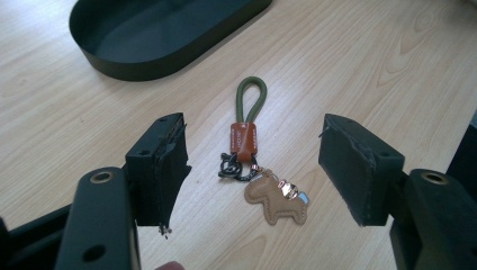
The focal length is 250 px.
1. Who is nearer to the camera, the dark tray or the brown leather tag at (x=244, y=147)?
The brown leather tag is the nearer one.
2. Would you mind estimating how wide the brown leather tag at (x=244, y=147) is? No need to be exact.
Just about 24 millimetres.
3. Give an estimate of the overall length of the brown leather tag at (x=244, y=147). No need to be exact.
It comes to about 38 millimetres.
